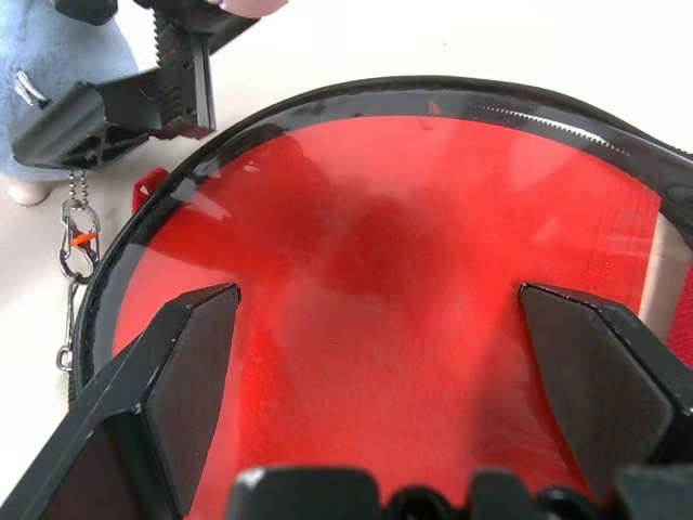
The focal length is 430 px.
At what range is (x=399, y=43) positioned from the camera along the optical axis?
0.205 m

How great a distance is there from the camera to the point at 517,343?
0.336 feet

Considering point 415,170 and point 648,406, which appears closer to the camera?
point 648,406

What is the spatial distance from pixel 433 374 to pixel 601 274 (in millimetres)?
51

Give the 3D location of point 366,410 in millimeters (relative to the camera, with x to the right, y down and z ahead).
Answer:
(5, 35, 101)

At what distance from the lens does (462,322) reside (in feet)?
0.353

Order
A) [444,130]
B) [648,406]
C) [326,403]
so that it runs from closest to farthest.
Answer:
[648,406], [326,403], [444,130]

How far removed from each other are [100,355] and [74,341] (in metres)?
0.017

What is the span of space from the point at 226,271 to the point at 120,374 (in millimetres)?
67

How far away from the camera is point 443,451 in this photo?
0.309 feet

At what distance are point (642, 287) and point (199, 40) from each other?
145mm

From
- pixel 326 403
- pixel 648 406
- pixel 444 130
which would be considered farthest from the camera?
pixel 444 130

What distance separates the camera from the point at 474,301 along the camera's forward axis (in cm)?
11.0

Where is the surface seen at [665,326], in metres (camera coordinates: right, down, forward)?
(0.076, 0.016, 0.101)

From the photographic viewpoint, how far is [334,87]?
163mm

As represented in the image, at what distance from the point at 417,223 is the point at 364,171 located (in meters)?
0.027

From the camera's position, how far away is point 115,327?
0.123 meters

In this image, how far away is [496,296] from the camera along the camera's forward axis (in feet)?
0.360

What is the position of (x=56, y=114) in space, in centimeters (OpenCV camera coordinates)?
(-9.1, -4.6, 13.3)

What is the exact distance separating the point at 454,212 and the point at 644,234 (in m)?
0.050

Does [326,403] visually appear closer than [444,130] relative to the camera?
Yes

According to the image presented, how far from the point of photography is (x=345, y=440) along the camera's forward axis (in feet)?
0.325

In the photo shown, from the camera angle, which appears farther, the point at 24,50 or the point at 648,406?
the point at 24,50
